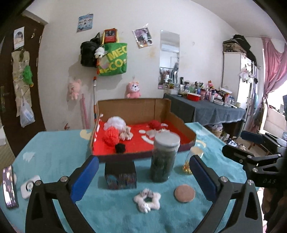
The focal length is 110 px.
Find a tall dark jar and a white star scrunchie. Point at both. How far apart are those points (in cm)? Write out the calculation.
Tall dark jar: pixel (164, 159), depth ≈ 22.4 cm
White star scrunchie: pixel (146, 199), depth ≈ 20.3 cm
Difference across the image ≈ 9.8 cm
Depth difference = 22.4 - 20.3 = 2.1 cm
Distance = sqrt(difference across the image^2 + depth difference^2) = sqrt(9.8^2 + 2.1^2) = 10.0 cm
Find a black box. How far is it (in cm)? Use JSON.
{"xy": [120, 175], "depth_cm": 20.8}
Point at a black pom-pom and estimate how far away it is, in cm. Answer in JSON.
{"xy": [120, 148], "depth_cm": 34.2}
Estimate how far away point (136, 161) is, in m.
0.331
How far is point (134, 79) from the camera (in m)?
1.289
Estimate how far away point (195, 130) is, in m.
0.549
